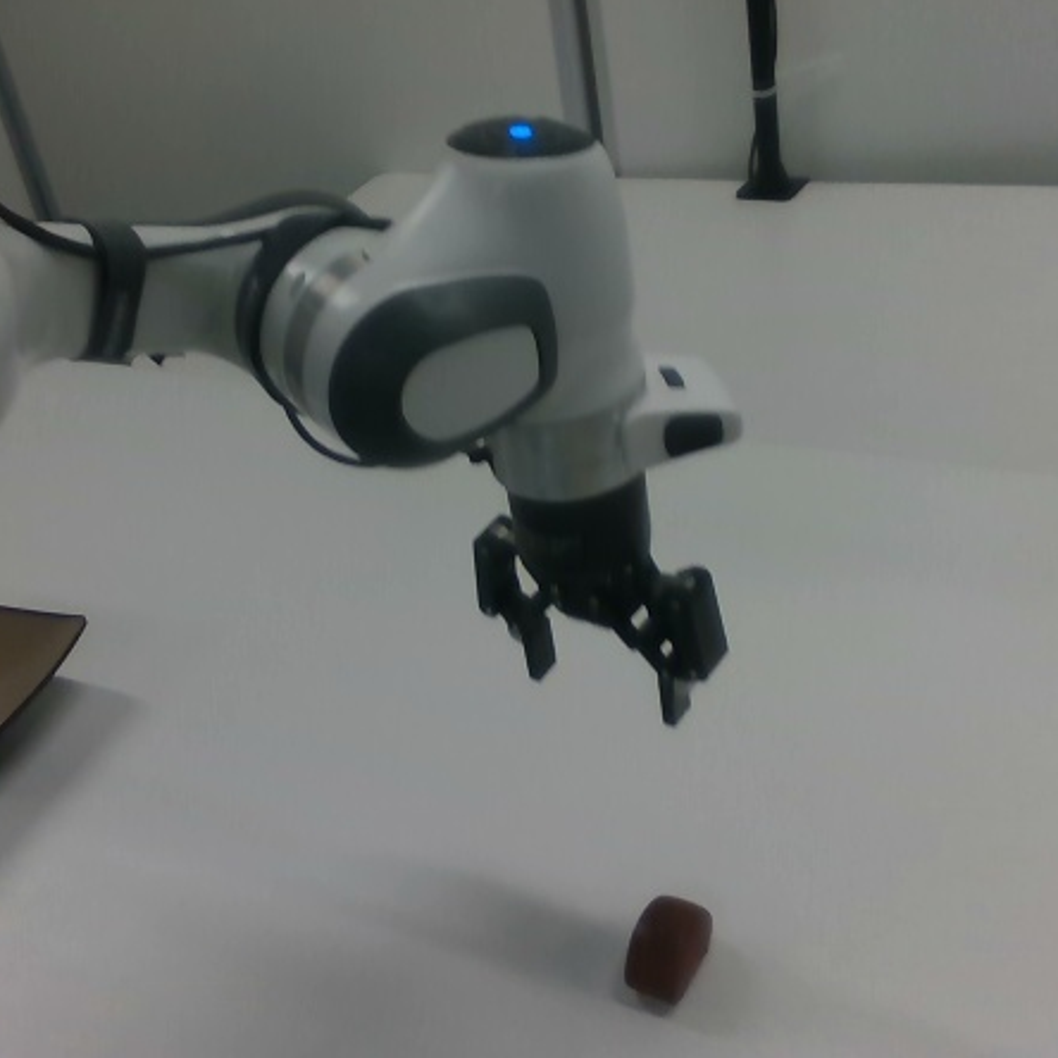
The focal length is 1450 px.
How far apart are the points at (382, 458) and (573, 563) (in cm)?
14.9
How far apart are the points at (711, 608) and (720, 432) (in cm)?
10.3
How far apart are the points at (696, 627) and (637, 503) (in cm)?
7.5
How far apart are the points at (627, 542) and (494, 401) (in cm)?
14.7
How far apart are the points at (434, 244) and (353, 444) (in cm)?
9.5
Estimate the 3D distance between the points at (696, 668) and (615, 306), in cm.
21.4
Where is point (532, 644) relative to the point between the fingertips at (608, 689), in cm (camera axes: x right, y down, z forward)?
-4.5, -2.6, 0.4
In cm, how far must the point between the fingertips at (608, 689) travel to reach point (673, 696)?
5.3
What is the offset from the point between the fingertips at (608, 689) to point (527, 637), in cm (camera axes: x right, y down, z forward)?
-4.8, -3.1, -0.1
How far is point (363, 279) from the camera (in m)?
0.634
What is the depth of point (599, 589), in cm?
78.6
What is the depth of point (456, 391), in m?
0.636
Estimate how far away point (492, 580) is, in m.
0.841
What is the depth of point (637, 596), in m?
0.777
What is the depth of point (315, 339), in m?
0.636
